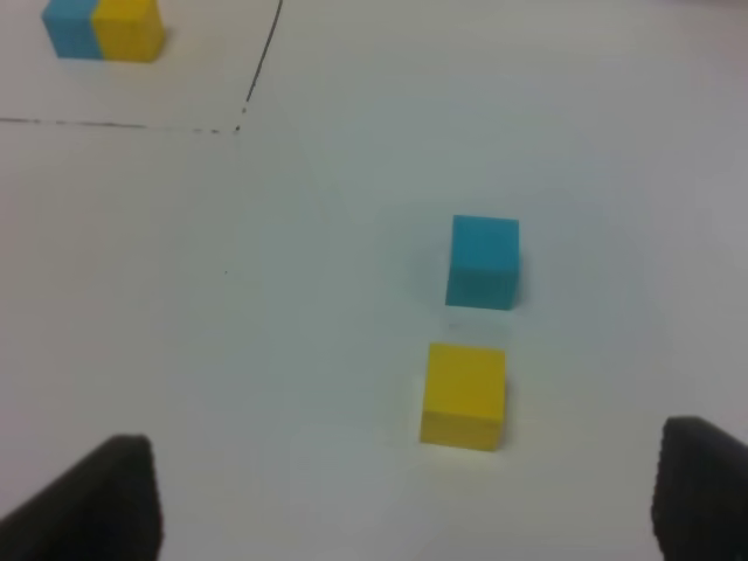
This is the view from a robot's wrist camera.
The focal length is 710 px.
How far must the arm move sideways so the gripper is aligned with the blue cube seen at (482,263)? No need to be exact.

7 centimetres to the right

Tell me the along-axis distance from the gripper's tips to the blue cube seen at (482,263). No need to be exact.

28 centimetres

